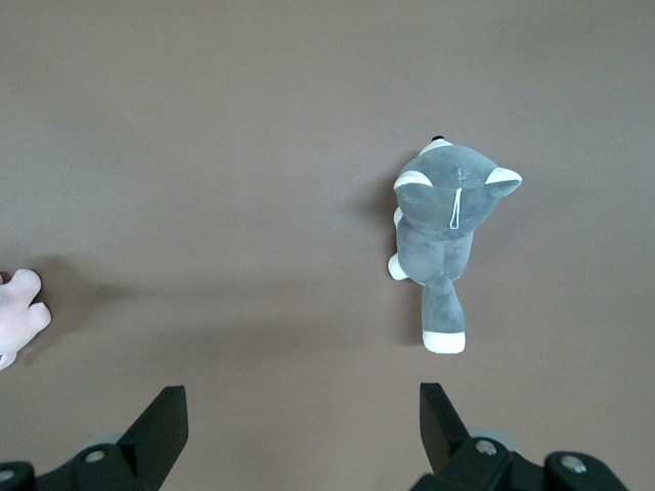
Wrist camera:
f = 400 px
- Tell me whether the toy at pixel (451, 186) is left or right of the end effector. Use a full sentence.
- The lateral correction needed for the toy at pixel (451, 186) is to the right.
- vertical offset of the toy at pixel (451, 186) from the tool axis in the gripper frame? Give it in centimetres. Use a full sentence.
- On the wrist cam picture, the toy at pixel (451, 186) is away from where the fingers aim, vertically, by 9.4 centimetres up.
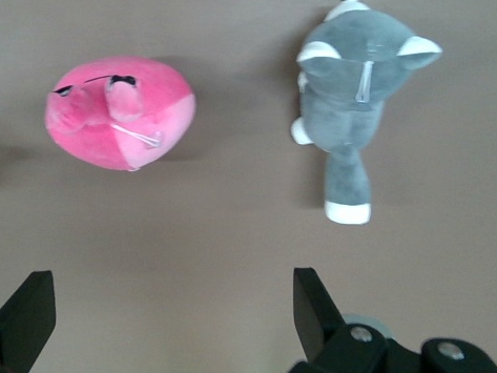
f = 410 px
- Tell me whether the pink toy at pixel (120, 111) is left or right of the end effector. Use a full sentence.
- The lateral correction needed for the pink toy at pixel (120, 111) is to the left.
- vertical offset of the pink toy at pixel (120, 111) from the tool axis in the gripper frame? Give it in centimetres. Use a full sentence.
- On the wrist cam picture, the pink toy at pixel (120, 111) is away from where the fingers aim, vertically, by 4.7 centimetres up.
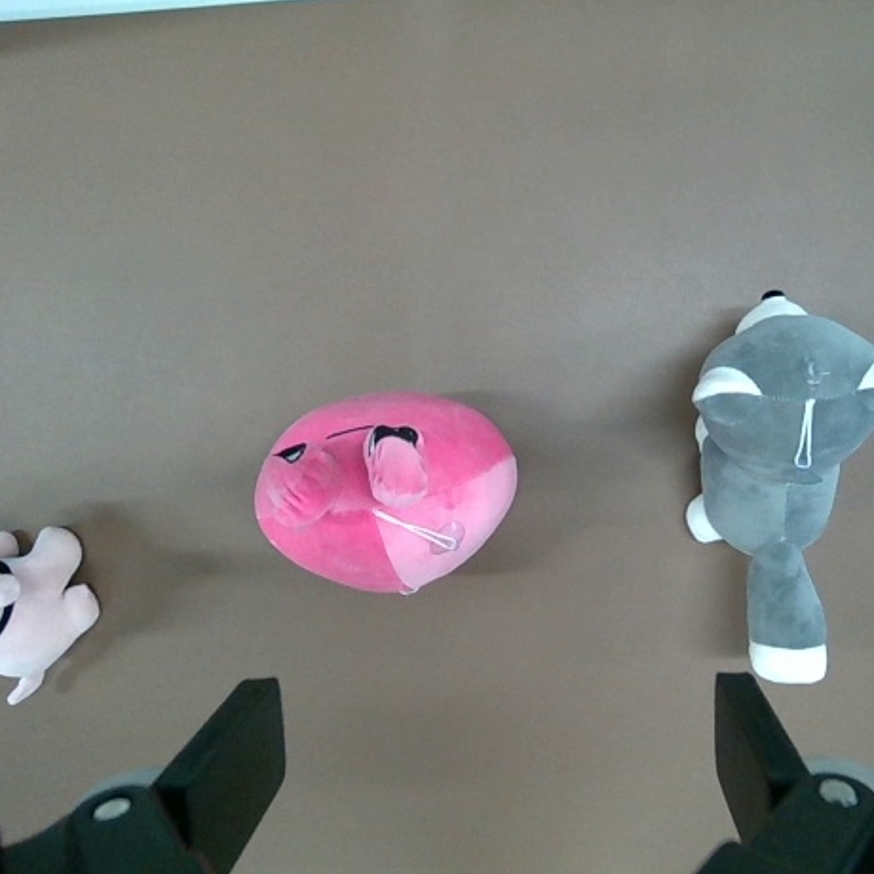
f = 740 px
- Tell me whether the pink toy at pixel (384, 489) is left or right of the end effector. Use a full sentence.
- The lateral correction needed for the pink toy at pixel (384, 489) is to the left.
